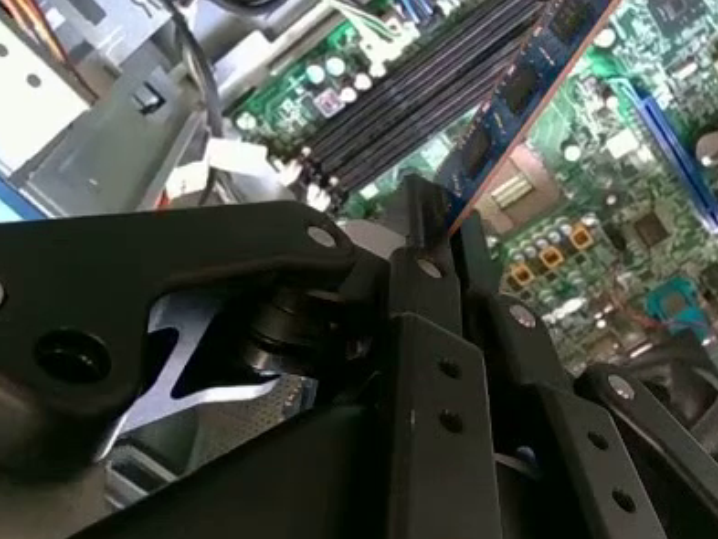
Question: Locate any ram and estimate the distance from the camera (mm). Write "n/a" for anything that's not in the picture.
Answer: (541,66), 135 mm

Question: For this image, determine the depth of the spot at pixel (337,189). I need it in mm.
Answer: 358

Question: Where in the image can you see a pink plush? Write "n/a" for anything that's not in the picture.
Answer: n/a

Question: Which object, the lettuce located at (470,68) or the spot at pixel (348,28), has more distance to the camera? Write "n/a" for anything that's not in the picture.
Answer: n/a

